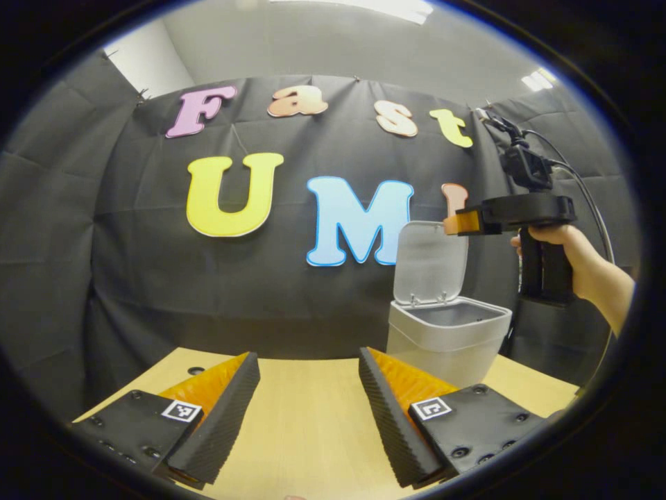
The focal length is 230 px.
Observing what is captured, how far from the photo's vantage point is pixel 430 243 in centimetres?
50.4

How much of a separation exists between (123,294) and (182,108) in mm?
960

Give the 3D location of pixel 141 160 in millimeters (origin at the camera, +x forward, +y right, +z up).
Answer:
(592, -769, 440)

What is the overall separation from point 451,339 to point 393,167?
2.374 ft

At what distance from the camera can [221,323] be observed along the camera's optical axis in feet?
2.123

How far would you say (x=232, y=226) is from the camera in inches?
25.96

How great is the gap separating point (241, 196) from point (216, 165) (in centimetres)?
17.1

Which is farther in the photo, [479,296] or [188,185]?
[479,296]

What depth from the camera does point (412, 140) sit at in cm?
80.6

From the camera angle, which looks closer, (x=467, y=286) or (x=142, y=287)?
(x=142, y=287)

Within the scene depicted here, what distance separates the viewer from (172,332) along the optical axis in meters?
0.614

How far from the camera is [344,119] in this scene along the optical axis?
0.758 metres

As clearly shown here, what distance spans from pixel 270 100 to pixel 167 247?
0.788m

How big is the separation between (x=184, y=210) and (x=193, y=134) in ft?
1.240

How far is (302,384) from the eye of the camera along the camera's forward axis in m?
0.520

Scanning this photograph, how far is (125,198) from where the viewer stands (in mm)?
573

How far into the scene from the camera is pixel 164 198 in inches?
24.33

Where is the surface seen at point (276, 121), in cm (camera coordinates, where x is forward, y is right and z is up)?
(71.1, -20.0, 56.8)

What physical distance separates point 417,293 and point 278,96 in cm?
97.8

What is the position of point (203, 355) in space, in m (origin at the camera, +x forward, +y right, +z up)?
(0.607, -0.448, -0.424)
